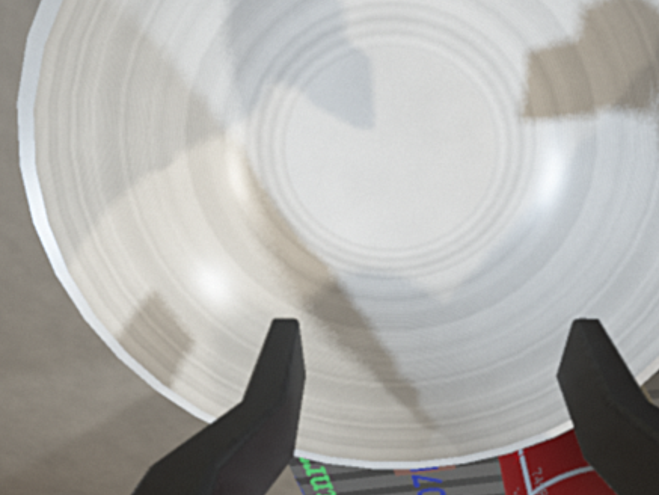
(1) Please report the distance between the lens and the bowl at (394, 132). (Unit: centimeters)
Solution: 15.7cm
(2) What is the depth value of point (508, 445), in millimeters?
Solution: 148mm
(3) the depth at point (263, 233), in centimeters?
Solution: 17.5cm
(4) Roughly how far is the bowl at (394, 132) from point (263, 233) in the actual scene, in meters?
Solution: 0.053m
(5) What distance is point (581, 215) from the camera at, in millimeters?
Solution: 150mm
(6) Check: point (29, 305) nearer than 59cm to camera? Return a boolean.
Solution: false
